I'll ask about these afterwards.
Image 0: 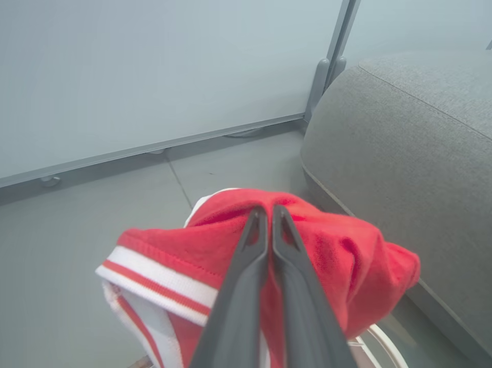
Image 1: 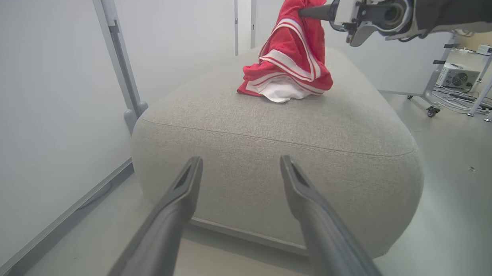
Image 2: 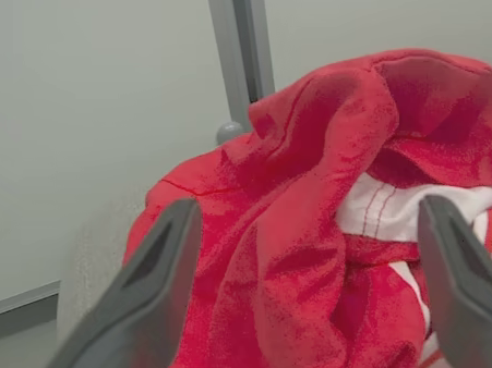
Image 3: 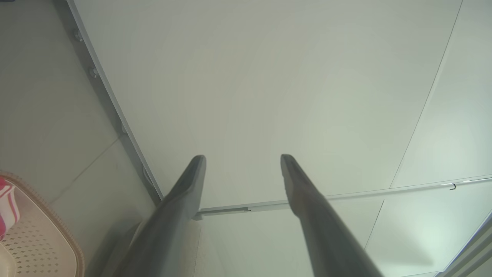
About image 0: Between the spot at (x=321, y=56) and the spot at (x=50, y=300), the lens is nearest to the spot at (x=50, y=300).
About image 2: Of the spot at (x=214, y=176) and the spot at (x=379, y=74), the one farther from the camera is the spot at (x=214, y=176).
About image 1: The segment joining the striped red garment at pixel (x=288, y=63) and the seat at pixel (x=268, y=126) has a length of 4.9 inches.
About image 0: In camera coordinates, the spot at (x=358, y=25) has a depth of 27.0 inches.
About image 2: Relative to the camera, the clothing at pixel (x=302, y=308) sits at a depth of 6.3 inches.
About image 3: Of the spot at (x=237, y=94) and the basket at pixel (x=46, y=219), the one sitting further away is the spot at (x=237, y=94).
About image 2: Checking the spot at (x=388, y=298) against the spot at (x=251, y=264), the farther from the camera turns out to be the spot at (x=251, y=264).
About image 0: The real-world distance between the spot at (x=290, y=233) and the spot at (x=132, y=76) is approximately 20.5 inches.
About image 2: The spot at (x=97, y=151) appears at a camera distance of 28.1 inches.
